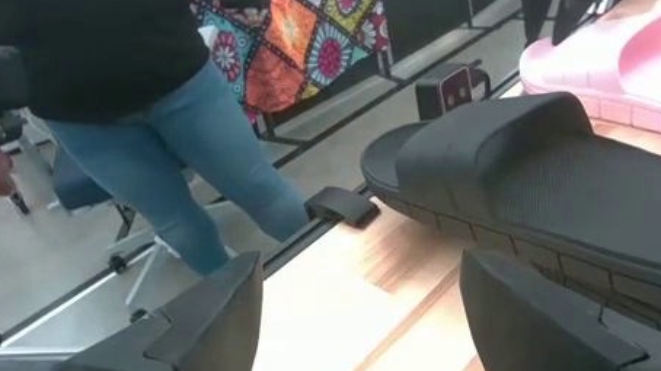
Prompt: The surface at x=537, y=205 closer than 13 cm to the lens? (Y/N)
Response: N

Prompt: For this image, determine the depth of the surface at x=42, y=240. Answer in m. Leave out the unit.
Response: 2.197

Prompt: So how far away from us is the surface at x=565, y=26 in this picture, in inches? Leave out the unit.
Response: 17.7

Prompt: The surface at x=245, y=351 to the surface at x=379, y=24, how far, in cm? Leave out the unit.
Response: 285.2

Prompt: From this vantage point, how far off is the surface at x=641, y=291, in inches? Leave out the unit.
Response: 8.0

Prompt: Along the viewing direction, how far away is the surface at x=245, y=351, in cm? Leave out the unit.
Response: 8.7

